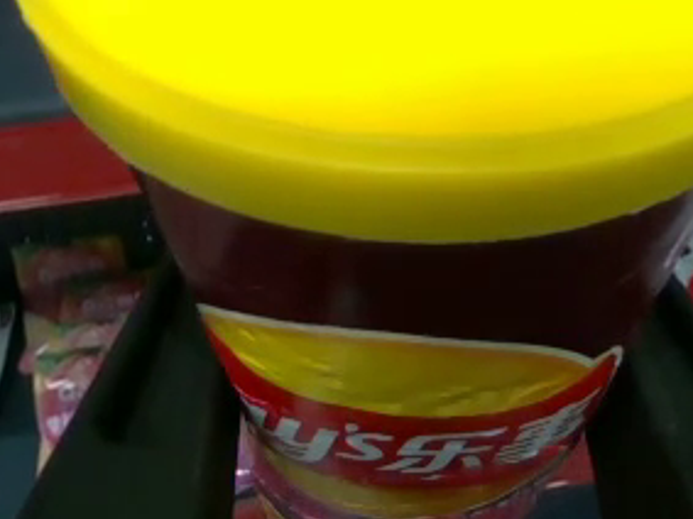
[request] How far from the camera would you say the point at (15, 400) is?
[reply] Approximately 744mm.
[request] Camera distance of the point at (30, 123)?
[reply] Approximately 348mm.
[request] How far from the camera would you say the point at (72, 370) is?
[reply] Approximately 717mm.
[request] Depth estimate for the point at (3, 184), please.
[reply] Approximately 356mm.
[request] Estimate the camera's range to the point at (25, 104).
[reply] Approximately 354mm.
[request] The point at (104, 400) — depth?
[reply] Approximately 84mm.
